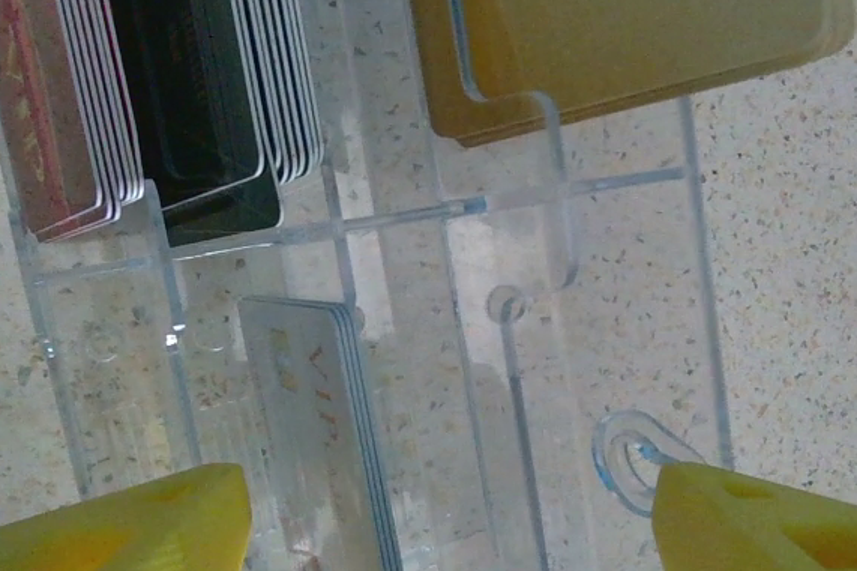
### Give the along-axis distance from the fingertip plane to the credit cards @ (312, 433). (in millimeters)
9 mm

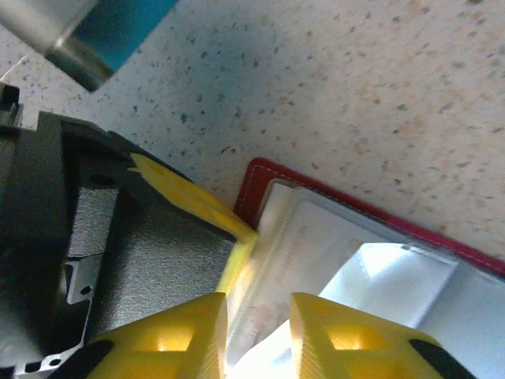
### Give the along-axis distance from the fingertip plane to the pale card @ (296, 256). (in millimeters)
39 mm

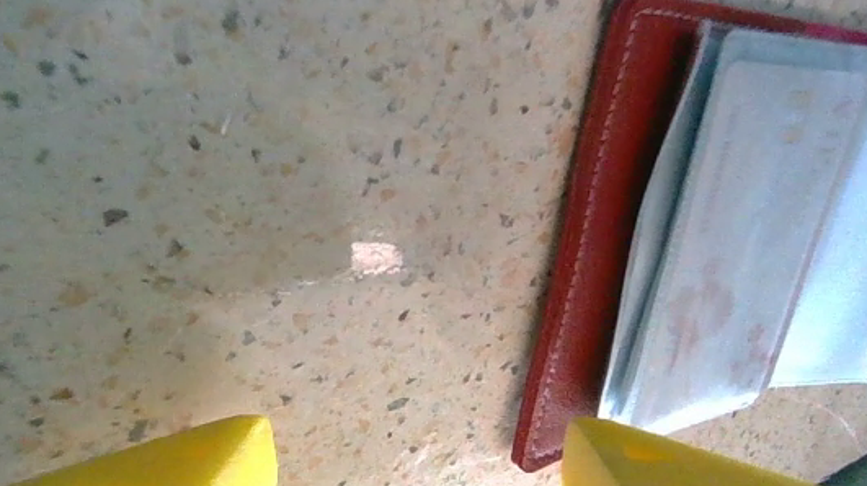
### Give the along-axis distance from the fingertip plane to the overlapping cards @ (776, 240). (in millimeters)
65 mm

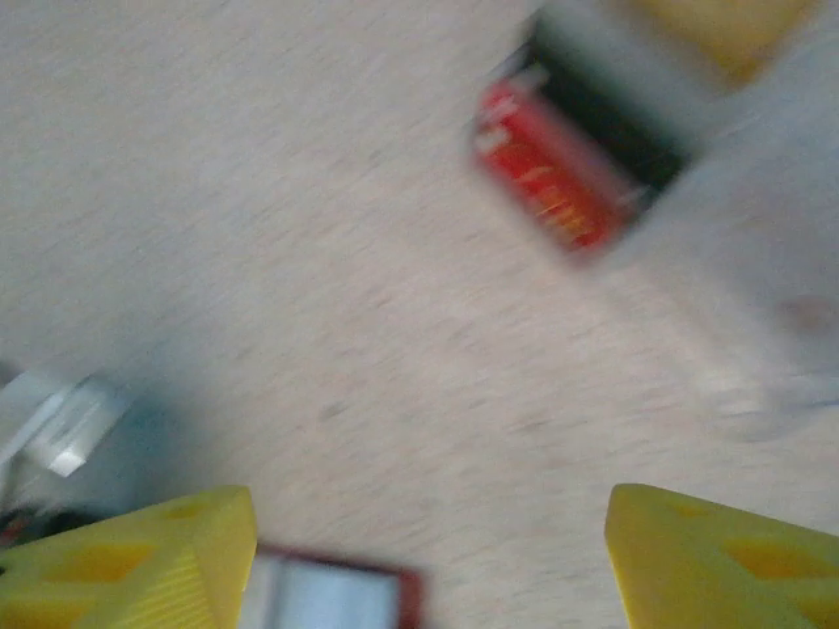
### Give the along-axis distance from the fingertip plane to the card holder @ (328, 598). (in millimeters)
97 mm

